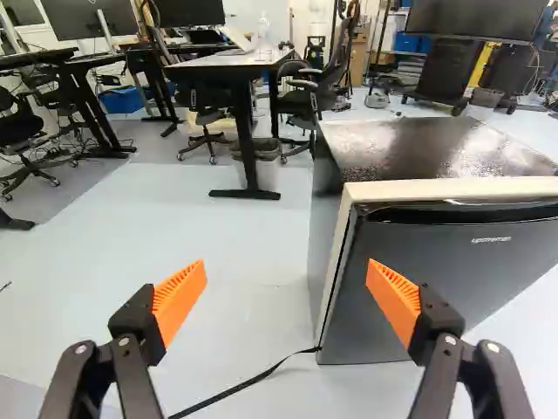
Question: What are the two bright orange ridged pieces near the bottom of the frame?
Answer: They're the gripper's fingertips.

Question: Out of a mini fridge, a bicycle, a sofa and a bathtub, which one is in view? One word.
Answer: Fridge

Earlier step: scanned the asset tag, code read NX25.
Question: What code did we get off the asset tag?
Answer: It was NX25.

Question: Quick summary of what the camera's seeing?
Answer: A gripper with orange fingertips is in front of a small dark fridge on a pale floor, with office desks, chairs and monitors behind.

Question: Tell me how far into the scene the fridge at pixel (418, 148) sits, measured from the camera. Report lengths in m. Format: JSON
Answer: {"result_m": 0.449}

